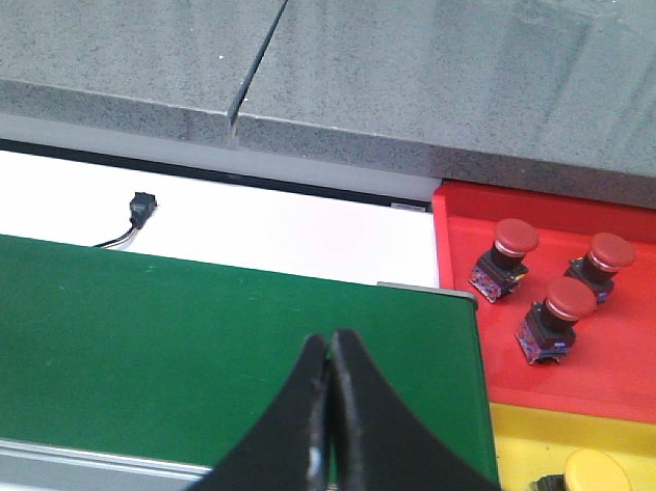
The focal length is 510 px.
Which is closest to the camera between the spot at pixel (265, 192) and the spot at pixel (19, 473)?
the spot at pixel (19, 473)
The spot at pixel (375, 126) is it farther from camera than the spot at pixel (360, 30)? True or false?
false
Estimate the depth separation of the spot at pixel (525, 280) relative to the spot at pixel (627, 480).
0.204 m
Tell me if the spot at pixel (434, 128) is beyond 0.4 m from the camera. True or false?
true
